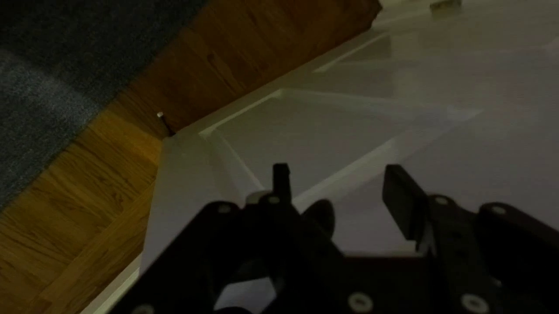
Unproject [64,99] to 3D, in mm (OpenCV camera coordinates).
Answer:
(-619, -168, 916)

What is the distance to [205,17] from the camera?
0.991 meters

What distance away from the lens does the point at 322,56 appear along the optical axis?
113.4 centimetres

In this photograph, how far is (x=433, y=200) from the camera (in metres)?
0.125

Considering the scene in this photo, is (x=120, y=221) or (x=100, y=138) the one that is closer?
(x=100, y=138)

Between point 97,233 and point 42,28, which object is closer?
point 42,28

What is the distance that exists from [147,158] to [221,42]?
17.39 inches

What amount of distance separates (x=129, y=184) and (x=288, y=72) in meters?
0.642

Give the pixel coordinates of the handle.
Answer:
(324, 215)

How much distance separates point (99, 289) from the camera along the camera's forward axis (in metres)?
1.070

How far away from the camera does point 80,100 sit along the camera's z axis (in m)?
0.930

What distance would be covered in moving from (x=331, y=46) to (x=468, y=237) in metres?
1.133

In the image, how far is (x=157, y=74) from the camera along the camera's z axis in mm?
983

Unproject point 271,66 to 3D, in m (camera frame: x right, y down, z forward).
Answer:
(-0.035, -0.313, 1.091)

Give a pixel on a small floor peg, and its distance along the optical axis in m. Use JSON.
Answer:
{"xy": [165, 124], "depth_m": 1.022}

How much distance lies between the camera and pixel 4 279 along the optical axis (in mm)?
970

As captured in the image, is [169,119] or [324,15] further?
[324,15]

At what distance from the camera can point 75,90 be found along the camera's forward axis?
0.920 meters

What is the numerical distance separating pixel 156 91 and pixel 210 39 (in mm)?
234
